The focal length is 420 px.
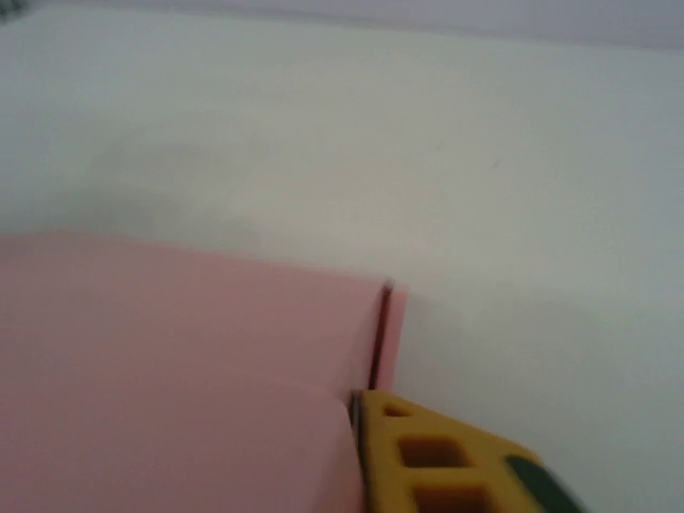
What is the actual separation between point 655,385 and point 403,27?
417 millimetres

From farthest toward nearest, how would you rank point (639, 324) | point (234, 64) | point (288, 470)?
point (234, 64) → point (639, 324) → point (288, 470)

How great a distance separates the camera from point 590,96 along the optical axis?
0.333 meters

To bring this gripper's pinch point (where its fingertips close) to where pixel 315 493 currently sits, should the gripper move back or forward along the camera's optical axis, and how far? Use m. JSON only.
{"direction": "back", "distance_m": 0.037}

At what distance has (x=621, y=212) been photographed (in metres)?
0.235

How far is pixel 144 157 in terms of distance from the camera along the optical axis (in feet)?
0.919

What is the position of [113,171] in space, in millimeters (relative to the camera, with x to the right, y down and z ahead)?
(-150, -55, 270)

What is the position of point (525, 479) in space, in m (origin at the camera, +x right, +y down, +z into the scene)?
(0.026, 0.032, 0.059)

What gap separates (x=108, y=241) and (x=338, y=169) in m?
0.138

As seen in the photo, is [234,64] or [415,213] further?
[234,64]

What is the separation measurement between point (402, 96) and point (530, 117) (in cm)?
9.9

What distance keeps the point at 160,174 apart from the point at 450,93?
23.2 cm

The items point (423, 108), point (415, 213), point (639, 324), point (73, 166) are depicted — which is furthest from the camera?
point (423, 108)

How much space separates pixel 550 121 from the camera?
0.307 metres

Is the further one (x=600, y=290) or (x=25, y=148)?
(x=25, y=148)

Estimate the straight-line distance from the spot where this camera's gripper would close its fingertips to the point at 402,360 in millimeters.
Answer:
83

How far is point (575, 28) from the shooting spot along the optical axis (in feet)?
1.311

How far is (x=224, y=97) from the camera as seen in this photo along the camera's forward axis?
0.340 m

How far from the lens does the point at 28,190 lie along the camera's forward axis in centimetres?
25.7

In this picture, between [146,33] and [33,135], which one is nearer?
[33,135]

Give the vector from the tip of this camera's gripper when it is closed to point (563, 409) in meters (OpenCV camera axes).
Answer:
(0.082, 0.023, 0.064)

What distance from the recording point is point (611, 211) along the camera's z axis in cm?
23.6

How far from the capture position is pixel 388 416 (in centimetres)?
8.0

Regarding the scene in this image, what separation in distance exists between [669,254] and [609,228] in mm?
30

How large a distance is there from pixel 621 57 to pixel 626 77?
46mm

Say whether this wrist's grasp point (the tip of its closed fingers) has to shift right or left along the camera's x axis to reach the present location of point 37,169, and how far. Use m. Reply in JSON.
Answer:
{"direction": "left", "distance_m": 0.203}

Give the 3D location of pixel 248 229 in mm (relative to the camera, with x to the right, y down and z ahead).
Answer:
(-53, -15, 230)
